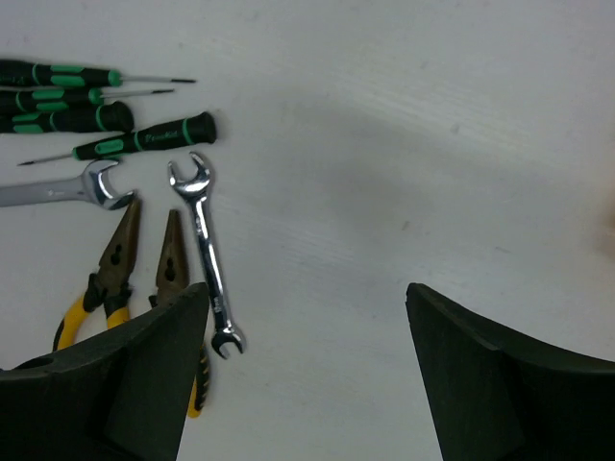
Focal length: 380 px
Guess how far pixel <431, 243> is from the lens. Give it in millimetres. Number only. Answer: 242
distance from camera to pixel <118, 307>, in millimetres? Number only. Answer: 271
How far does pixel <580, 360> lie from the point of view of this shot, in millimetres? Number only. Answer: 73
distance from pixel <189, 178> to pixel <580, 360>, in millimetres? Number only. Answer: 226
